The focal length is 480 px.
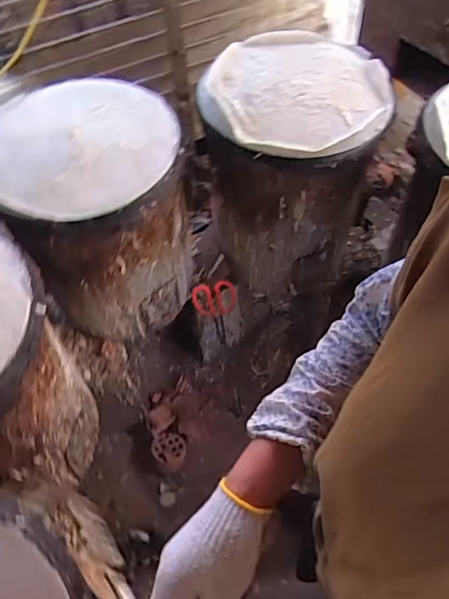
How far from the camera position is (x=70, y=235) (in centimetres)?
77.9

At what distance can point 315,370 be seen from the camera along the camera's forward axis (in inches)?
18.00

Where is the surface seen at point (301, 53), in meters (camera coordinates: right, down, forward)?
(0.161, -0.516, 0.984)

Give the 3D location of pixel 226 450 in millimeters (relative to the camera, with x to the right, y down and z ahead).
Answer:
(6, 441, 1407)

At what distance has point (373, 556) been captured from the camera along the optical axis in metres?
0.291

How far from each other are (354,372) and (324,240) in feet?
2.261

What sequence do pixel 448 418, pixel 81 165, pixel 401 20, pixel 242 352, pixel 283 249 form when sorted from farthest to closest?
pixel 242 352 > pixel 401 20 > pixel 283 249 > pixel 81 165 > pixel 448 418

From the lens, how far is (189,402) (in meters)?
1.475

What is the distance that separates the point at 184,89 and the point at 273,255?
83.5cm

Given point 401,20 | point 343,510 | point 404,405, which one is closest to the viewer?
point 404,405

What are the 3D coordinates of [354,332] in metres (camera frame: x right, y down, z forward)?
(0.126, 0.032, 0.461)

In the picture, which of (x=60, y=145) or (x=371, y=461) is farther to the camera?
(x=60, y=145)

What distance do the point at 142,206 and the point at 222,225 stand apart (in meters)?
0.361

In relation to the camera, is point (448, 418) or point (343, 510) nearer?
point (448, 418)

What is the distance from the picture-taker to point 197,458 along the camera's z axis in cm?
137.8

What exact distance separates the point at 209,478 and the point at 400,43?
1305 mm

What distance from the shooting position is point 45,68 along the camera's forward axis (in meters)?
1.386

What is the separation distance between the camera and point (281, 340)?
5.352ft

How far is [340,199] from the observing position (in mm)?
1014

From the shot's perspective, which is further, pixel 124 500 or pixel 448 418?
pixel 124 500

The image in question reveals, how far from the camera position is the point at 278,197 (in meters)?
0.950

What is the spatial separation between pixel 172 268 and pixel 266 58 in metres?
0.488

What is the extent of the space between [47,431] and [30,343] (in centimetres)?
23.3
